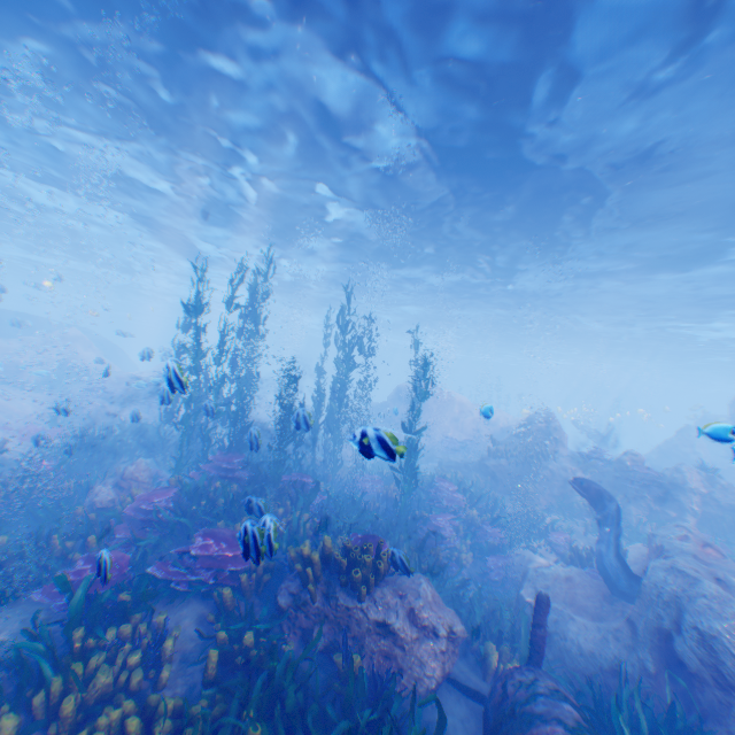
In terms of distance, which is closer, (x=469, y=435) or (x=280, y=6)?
(x=280, y=6)

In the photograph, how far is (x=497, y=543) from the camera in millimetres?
12453

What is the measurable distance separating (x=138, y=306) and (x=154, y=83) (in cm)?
6050

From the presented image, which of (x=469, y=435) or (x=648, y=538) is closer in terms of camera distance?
(x=648, y=538)

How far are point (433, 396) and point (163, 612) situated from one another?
73.8ft

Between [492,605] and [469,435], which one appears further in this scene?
[469,435]

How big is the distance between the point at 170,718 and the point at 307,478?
6985 millimetres

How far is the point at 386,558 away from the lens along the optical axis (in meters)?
6.33

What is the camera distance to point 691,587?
6.68 m

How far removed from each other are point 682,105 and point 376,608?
1355cm

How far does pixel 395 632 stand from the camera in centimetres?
580

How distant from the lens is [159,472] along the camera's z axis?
12781 millimetres

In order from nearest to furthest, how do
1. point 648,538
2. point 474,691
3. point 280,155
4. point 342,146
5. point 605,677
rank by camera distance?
point 474,691
point 605,677
point 648,538
point 342,146
point 280,155

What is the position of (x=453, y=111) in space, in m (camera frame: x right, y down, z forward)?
(2.46, -7.36, 10.58)

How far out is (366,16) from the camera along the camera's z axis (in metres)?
8.21

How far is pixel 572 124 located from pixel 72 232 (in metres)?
32.2

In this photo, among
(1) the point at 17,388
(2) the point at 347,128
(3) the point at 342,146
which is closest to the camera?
(2) the point at 347,128

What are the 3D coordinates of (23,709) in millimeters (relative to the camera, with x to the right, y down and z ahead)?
(-4237, 4209, 4527)

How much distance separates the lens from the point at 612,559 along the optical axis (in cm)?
886

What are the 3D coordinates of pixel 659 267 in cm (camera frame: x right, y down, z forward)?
(1487, -511, 1870)

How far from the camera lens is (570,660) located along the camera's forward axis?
7289 mm

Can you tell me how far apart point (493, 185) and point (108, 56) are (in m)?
12.7

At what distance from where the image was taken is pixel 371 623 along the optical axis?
5.86 metres
